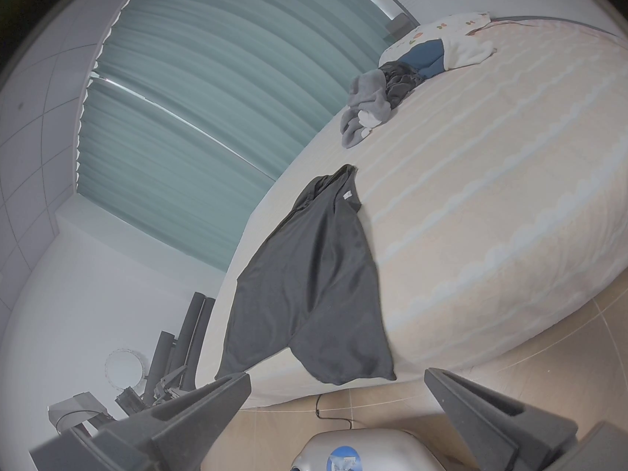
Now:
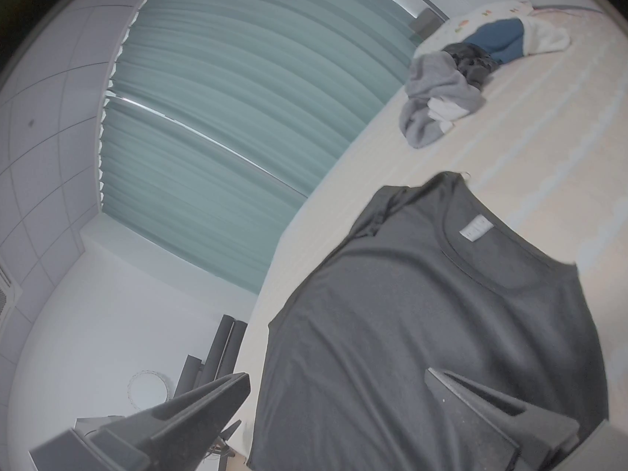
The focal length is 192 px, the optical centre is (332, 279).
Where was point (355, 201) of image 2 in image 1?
[304, 186]
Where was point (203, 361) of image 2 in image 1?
[176, 336]
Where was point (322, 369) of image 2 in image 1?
[267, 291]
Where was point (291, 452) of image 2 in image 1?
[245, 351]
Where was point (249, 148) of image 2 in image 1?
[224, 133]
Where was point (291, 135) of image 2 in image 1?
[263, 122]
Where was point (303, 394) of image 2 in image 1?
[255, 311]
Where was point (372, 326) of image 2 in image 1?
[295, 258]
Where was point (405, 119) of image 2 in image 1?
[344, 124]
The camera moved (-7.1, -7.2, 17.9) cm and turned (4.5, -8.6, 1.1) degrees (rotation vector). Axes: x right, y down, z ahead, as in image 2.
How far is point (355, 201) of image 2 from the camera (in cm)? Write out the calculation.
Match in image 1: (304, 186)
Lens distortion: too large to triangulate
Depth by eye ~ 49.5 cm
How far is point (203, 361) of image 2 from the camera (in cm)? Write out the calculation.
Match in image 1: (176, 336)
Lens distortion: too large to triangulate
Depth by eye ~ 188.3 cm
